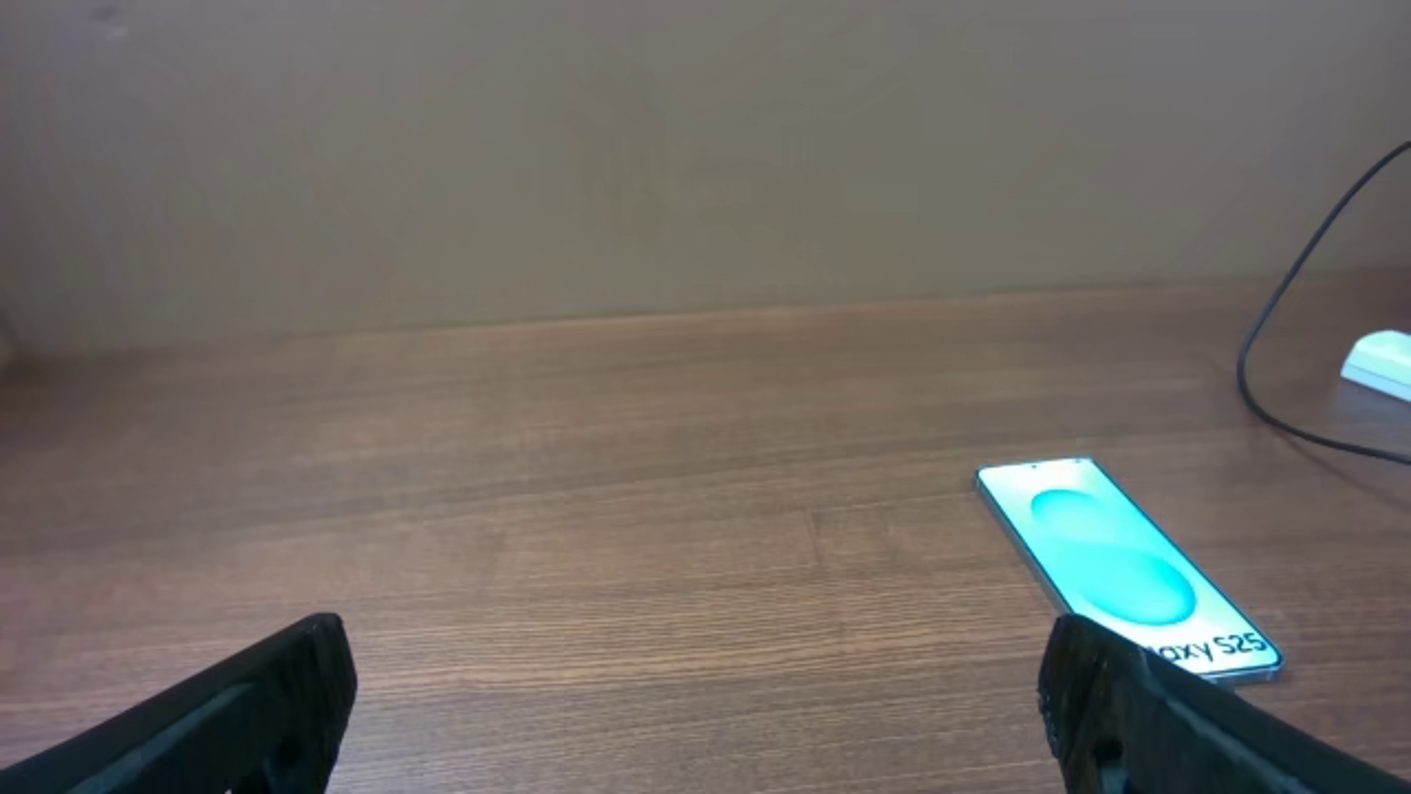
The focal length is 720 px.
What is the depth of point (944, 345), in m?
0.548
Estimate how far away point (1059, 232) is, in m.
0.613
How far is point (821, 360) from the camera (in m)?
0.534
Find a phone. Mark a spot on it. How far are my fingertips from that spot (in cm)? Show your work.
Where the fingertips would meet: at (699, 652), depth ≈ 9.5 cm
Phone: at (1118, 576), depth ≈ 32.2 cm
Forward = object depth - fingertip depth = 32.2 - 9.5 = 22.7 cm
Right of the fingertips ≈ 18.8 cm
Down from the fingertips ≈ 4.7 cm
Straight-line distance = sqrt(forward^2 + right^2 + down^2) = sqrt(22.7^2 + 18.8^2 + 4.7^2) = 29.8 cm
